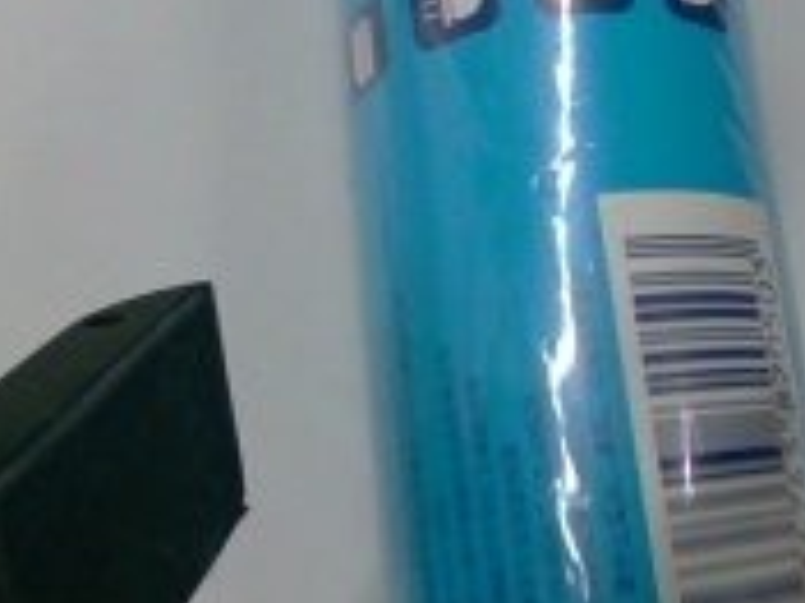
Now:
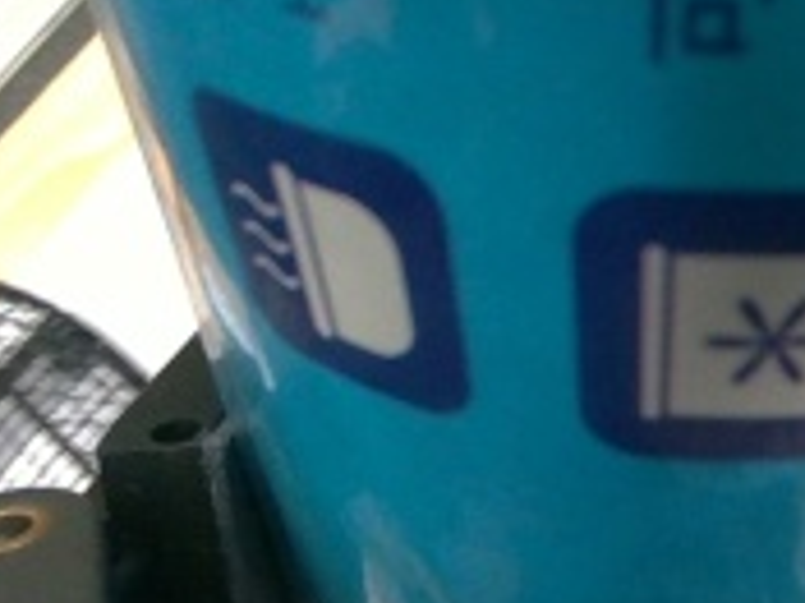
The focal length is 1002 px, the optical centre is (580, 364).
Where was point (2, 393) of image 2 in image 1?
out of view
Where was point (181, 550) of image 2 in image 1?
on the gripper
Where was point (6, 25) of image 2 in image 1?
out of view
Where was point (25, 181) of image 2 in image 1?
out of view
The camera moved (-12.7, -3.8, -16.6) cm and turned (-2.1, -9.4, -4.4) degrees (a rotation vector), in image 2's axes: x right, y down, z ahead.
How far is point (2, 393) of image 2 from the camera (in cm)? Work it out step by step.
Match in image 1: out of view, so can't triangulate
Estimated depth: about 36.9 cm
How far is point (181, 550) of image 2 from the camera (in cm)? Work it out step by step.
Match in image 1: it moves with the camera, so can't triangulate
Estimated depth: about 7.9 cm
